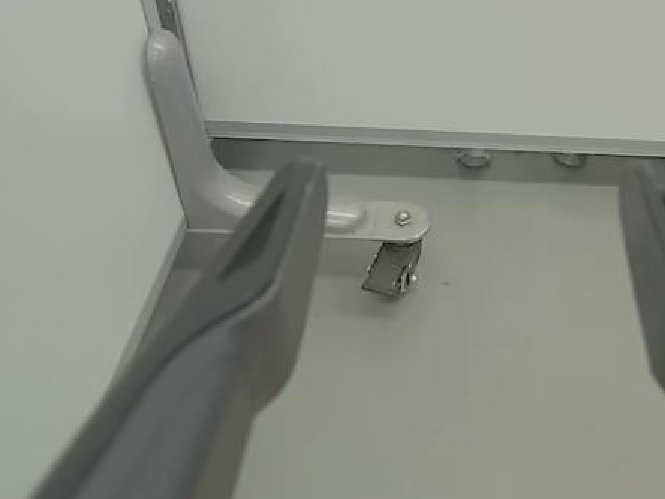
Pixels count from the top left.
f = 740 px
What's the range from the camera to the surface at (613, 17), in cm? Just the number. 59.0
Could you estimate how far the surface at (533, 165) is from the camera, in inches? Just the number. 31.0
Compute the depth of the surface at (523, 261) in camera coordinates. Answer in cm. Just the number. 69.3
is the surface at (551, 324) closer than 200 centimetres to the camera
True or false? true
